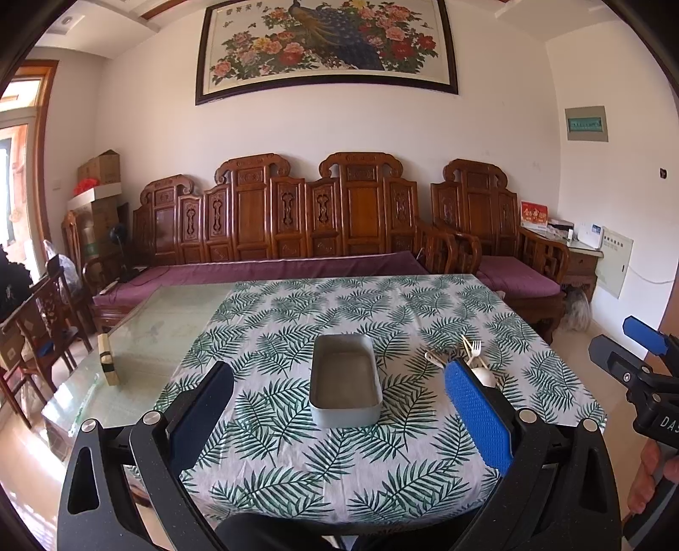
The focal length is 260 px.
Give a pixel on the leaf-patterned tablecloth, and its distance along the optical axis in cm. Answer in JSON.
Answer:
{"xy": [297, 445], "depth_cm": 36.6}

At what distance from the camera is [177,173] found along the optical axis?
149.3 cm

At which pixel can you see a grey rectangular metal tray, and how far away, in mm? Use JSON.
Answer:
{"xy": [345, 379], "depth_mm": 509}

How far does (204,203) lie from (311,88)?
1.045 meters

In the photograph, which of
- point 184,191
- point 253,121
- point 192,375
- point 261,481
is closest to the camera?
point 261,481

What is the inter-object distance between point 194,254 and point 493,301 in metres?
1.755

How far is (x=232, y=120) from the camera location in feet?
4.513

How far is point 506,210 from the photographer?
60.05 inches

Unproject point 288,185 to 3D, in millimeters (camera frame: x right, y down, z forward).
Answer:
(-315, -643, 1525)

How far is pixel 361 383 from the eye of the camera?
49.9 cm

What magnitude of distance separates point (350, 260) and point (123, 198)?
194.3cm

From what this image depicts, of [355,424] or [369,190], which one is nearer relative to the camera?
[355,424]

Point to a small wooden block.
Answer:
(106, 359)

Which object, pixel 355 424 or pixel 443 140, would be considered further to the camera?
pixel 443 140

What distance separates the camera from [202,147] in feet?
4.709

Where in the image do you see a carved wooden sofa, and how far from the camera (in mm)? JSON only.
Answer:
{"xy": [297, 229], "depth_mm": 1576}

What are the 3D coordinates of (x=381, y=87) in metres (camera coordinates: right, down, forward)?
(0.275, -1.299, 1.307)

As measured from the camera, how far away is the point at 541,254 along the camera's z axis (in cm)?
128.2

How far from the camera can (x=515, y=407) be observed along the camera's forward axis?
38.7 centimetres

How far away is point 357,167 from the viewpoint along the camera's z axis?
4.900 ft

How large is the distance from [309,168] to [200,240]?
2.845 feet
